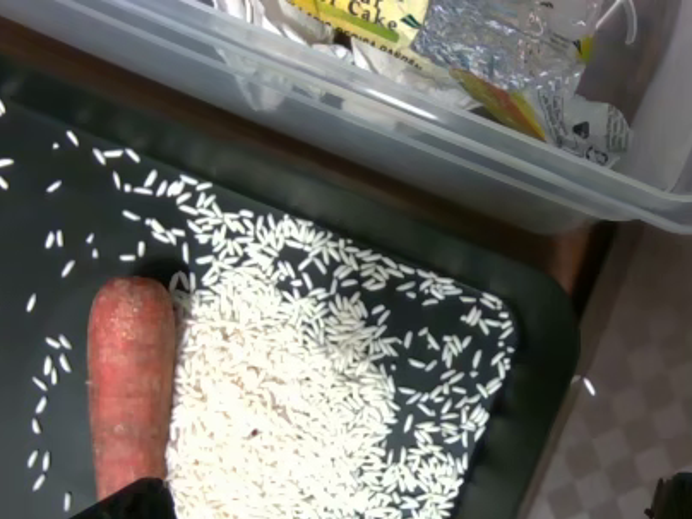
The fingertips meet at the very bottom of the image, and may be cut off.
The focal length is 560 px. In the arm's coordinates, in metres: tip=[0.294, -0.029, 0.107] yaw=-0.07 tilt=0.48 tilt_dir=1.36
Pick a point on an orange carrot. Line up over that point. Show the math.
Orange carrot: pixel (131, 386)
Where the gripper would land: (386, 406)
Offset right in the image: about -0.084 m
Offset up in the image: about 0.010 m
Image right, in the arm's axes = (cos(yaw), sin(yaw)) = (cos(-0.07), sin(-0.07)) = (0.998, -0.070)
Image up, in the arm's axes = (-sin(yaw), cos(yaw)) = (0.070, 0.998)
Move = offset right * image right + offset up * image up = -0.084 * (0.998, -0.070) + 0.010 * (0.070, 0.998) = (-0.083, 0.016) m
Target = tip + move = (0.294, -0.029) + (-0.083, 0.016) = (0.211, -0.013) m
Distance to move = sqrt((-0.083)^2 + 0.016^2) = 0.085 m
Lined up to begin with (within 0.02 m)? 0.085 >= 0.02, so no
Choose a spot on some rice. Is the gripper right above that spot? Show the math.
Rice: pixel (305, 427)
Where the gripper would land: (386, 406)
Offset right in the image: about -0.030 m
Offset up in the image: about -0.007 m
Image right, in the arm's axes = (cos(yaw), sin(yaw)) = (cos(-0.07), sin(-0.07)) = (0.998, -0.070)
Image up, in the arm's axes = (-sin(yaw), cos(yaw)) = (0.070, 0.998)
Move = offset right * image right + offset up * image up = -0.030 * (0.998, -0.070) + (-0.007) * (0.070, 0.998) = (-0.030, -0.005) m
Target = tip + move = (0.294, -0.029) + (-0.030, -0.005) = (0.264, -0.034) m
Distance to move = sqrt((-0.030)^2 + (-0.005)^2) = 0.030 m
Lined up (within 0.02 m)? 0.030 >= 0.02, so no
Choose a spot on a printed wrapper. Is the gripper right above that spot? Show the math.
Printed wrapper: pixel (545, 69)
Where the gripper would land: (386, 406)
Offset right in the image: about 0.053 m
Offset up in the image: about 0.119 m
Image right, in the arm's axes = (cos(yaw), sin(yaw)) = (cos(-0.07), sin(-0.07)) = (0.998, -0.070)
Image up, in the arm's axes = (-sin(yaw), cos(yaw)) = (0.070, 0.998)
Move = offset right * image right + offset up * image up = 0.053 * (0.998, -0.070) + 0.119 * (0.070, 0.998) = (0.061, 0.115) m
Target = tip + move = (0.294, -0.029) + (0.061, 0.115) = (0.355, 0.086) m
Distance to move = sqrt(0.061^2 + 0.115^2) = 0.130 m
Lined up (within 0.02 m)? 0.130 >= 0.02, so no
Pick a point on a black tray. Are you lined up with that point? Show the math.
Black tray: pixel (538, 394)
Where the gripper would land: (386, 406)
Offset right in the image: about 0.058 m
Offset up in the image: about 0.005 m
Image right, in the arm's axes = (cos(yaw), sin(yaw)) = (cos(-0.07), sin(-0.07)) = (0.998, -0.070)
Image up, in the arm's axes = (-sin(yaw), cos(yaw)) = (0.070, 0.998)
Move = offset right * image right + offset up * image up = 0.058 * (0.998, -0.070) + 0.005 * (0.070, 0.998) = (0.058, 0.001) m
Target = tip + move = (0.294, -0.029) + (0.058, 0.001) = (0.352, -0.028) m
Distance to move = sqrt(0.058^2 + 0.001^2) = 0.058 m
Lined up (within 0.02 m)? 0.058 >= 0.02, so no
